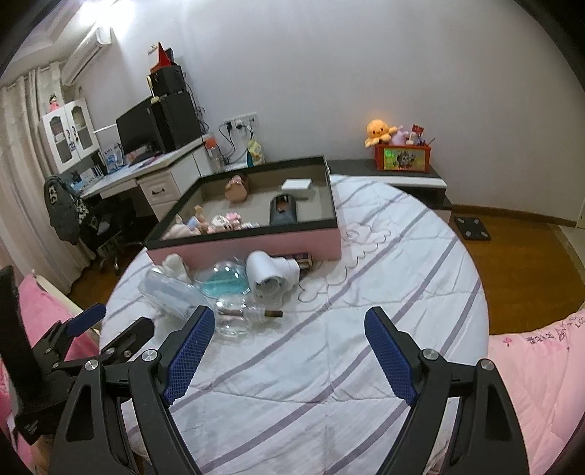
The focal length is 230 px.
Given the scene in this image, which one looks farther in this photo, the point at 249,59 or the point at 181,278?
the point at 249,59

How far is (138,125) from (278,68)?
43.90 inches

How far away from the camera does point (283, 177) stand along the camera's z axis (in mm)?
443

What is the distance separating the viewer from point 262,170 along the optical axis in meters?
0.442

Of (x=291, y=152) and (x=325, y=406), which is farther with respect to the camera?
(x=291, y=152)

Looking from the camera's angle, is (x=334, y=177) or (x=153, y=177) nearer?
(x=334, y=177)

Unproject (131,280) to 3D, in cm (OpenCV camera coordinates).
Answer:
(-26.7, 5.1, 31.5)

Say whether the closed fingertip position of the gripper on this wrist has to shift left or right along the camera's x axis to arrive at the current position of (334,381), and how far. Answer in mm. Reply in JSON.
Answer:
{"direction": "right", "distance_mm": 38}

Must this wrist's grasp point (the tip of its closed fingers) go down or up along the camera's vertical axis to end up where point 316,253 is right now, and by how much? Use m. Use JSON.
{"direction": "up", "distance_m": 0.033}

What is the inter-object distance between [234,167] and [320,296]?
143.5cm

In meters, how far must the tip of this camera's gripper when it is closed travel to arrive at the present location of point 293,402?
0.093

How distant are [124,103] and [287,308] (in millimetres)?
2235

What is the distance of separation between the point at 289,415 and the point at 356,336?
0.094m

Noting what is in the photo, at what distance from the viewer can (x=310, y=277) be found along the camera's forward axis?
0.263m

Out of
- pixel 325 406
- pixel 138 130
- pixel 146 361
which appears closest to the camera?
pixel 146 361

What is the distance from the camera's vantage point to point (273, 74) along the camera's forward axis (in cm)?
107.3

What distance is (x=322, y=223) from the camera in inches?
9.72

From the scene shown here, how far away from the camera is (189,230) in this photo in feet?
1.117

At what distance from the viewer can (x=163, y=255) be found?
0.297 meters

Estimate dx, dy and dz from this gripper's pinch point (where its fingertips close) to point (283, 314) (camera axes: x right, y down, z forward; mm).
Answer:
(-6, 26, 88)

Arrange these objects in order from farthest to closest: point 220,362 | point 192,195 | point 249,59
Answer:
1. point 249,59
2. point 192,195
3. point 220,362

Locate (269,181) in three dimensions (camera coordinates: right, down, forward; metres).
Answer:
(-0.038, -0.143, 0.450)

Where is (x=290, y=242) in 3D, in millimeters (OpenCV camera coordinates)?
(3, -10, 264)

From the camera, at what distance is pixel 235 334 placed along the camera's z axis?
0.719ft

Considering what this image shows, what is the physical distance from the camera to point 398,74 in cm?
90.1

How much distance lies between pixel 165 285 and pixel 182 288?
2.1 centimetres

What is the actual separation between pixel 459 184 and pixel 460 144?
12.04 inches
